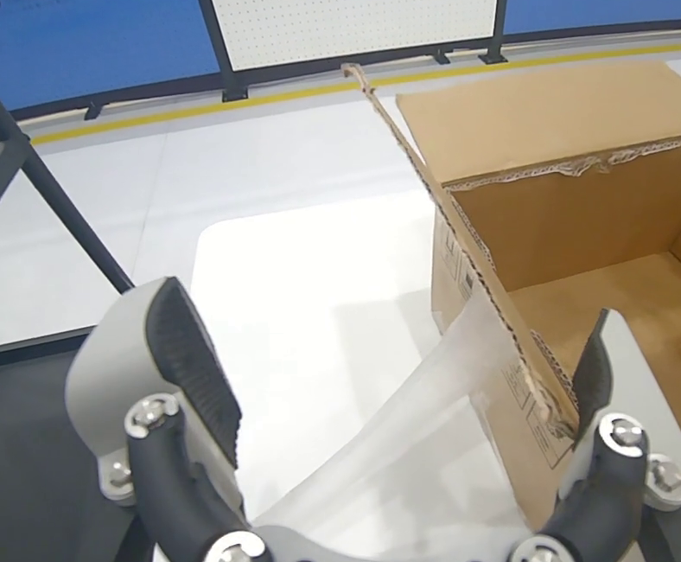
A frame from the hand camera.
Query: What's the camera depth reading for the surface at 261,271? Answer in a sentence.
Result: The distance between the lens and the surface at 261,271 is 0.504 metres.
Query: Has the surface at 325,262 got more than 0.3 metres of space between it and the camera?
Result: Yes
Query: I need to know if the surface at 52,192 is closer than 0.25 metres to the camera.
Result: No
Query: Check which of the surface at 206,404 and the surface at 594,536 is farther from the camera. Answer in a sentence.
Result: Looking at the surface at 206,404 and the surface at 594,536, the one further back is the surface at 206,404.
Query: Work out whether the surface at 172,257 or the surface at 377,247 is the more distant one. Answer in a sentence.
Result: Comparing the surface at 172,257 with the surface at 377,247, the object at greater depth is the surface at 172,257.
